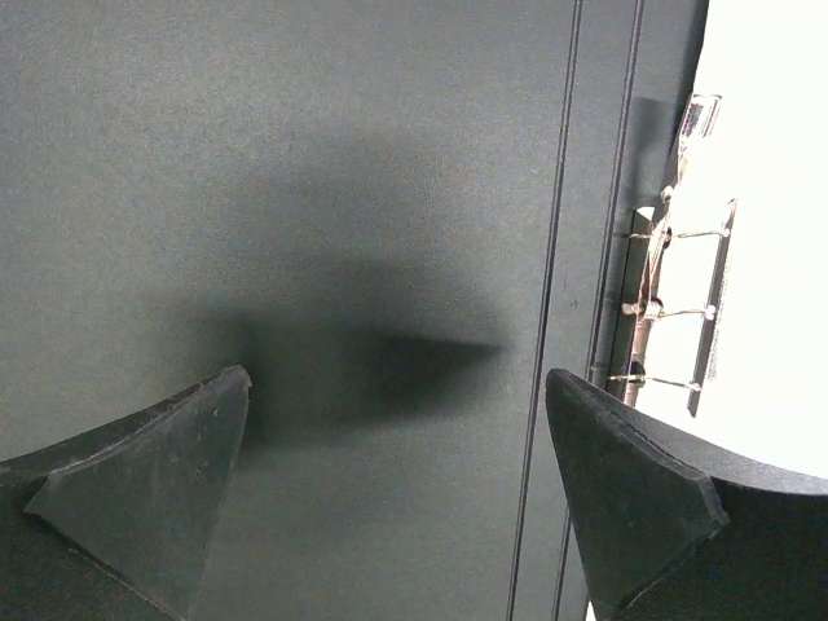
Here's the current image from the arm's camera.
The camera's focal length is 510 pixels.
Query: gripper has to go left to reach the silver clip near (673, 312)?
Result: No.
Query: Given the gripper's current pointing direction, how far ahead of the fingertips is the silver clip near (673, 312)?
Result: It's 1.0 in.
